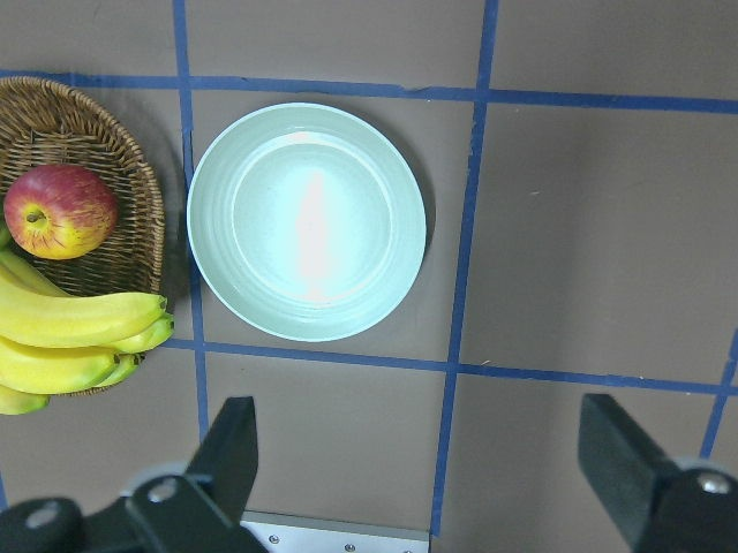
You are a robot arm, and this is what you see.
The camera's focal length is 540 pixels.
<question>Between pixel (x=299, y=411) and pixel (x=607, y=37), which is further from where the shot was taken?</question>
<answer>pixel (x=299, y=411)</answer>
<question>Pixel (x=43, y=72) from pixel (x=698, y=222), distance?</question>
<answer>54.7 cm</answer>
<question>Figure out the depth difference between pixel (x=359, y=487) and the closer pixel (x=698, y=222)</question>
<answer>11.3 cm</answer>
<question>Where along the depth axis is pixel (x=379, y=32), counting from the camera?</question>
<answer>40.9 cm</answer>
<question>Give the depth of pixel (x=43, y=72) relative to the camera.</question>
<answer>44.3 cm</answer>
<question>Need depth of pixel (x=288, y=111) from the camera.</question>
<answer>41.2 cm</answer>
